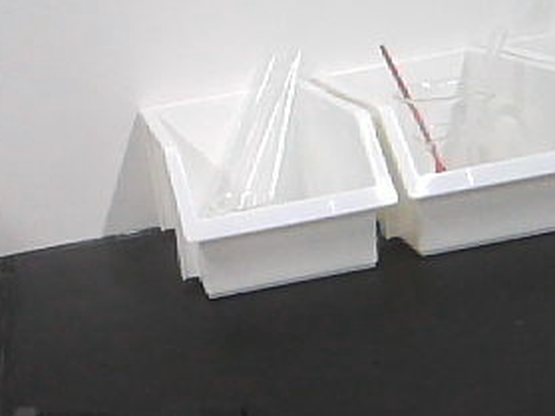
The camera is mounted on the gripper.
Seen from the camera, the spot at (502, 114) lies at a depth of 846 millimetres.
Out of the spot at (215, 259) and the spot at (482, 6), closest to the camera is the spot at (215, 259).
As for the spot at (191, 405) and the spot at (34, 128), the farther away is the spot at (34, 128).
Of the spot at (536, 160) and the spot at (14, 134), nearest the camera position is the spot at (536, 160).
Between the spot at (502, 114) and the spot at (14, 134), the distance is 410 millimetres.
The distance separating the spot at (215, 259) and the spot at (536, 160) is roughly 232 millimetres.
The real-world distance between the spot at (191, 405) and the spot at (34, 128) is approximately 377 millimetres.
